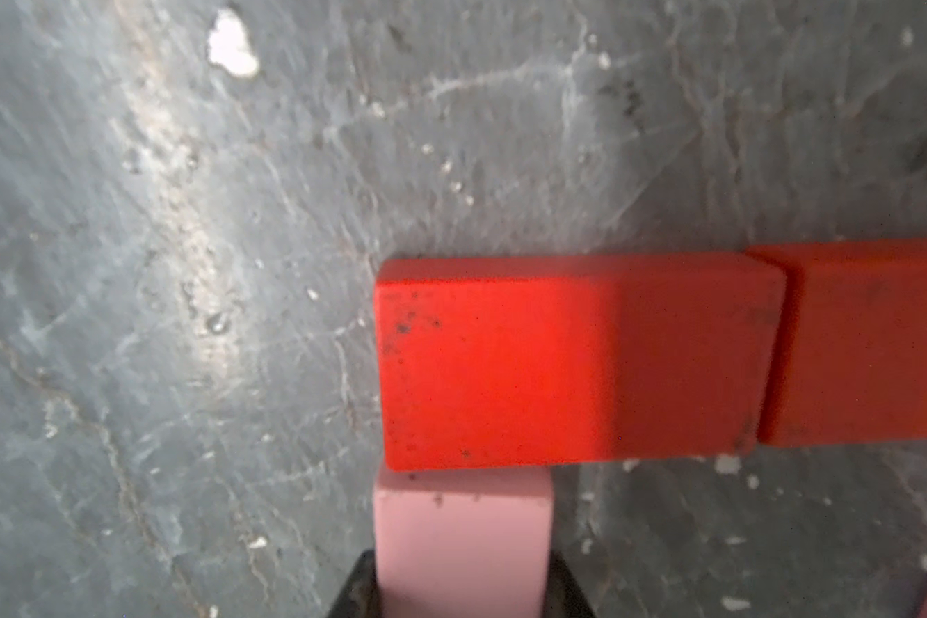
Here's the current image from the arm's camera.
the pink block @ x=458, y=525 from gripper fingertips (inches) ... 1.0
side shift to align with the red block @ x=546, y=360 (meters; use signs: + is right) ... 0.012
